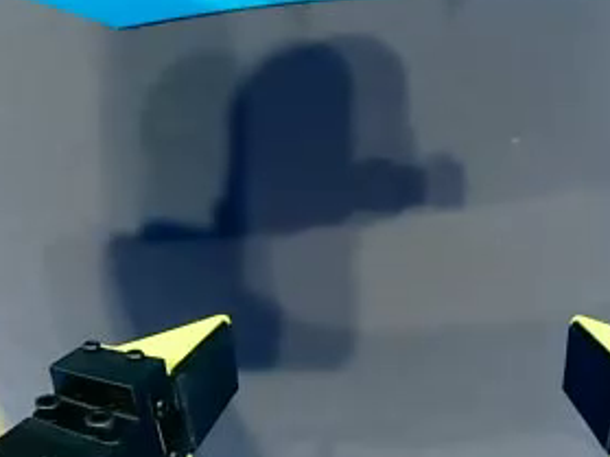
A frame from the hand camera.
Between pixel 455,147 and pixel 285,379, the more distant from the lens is pixel 285,379.
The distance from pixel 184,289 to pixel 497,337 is 0.23 m.
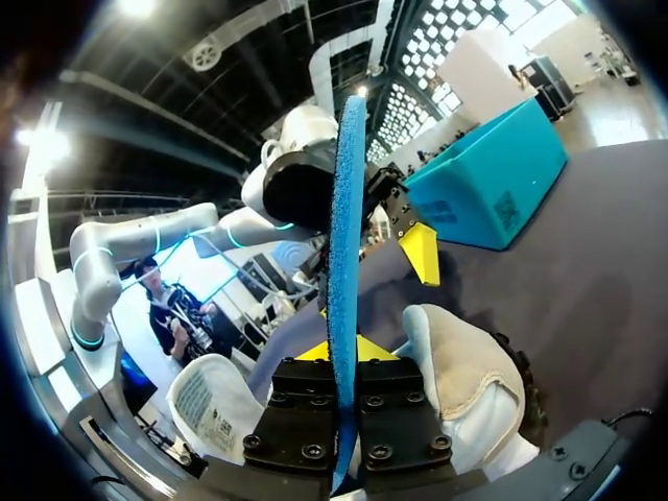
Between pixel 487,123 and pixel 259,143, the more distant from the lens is pixel 259,143.
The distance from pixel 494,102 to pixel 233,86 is 5.76 m.
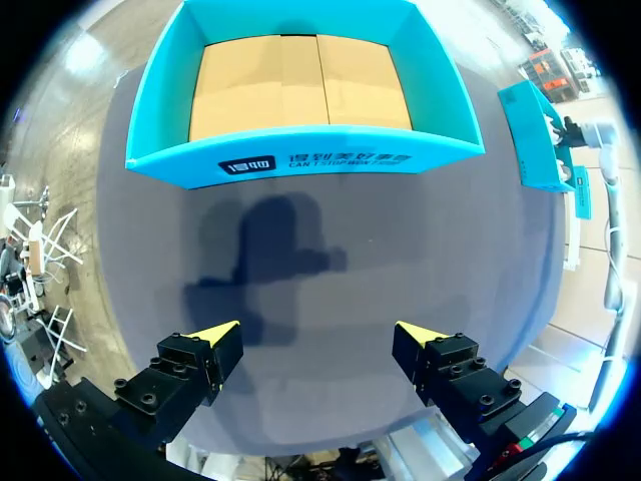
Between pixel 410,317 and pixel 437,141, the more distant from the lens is pixel 410,317.
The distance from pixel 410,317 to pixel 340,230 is 0.20 m.
